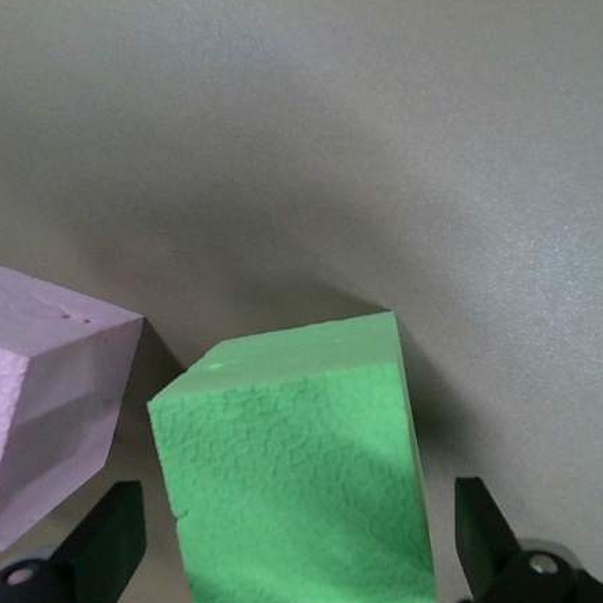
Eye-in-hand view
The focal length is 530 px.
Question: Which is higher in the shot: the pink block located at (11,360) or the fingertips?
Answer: The pink block located at (11,360) is higher in the shot.

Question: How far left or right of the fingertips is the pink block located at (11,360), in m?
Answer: Roughly 0.066 m to the left.

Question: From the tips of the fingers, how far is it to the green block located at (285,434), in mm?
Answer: The green block located at (285,434) is 56 mm away.

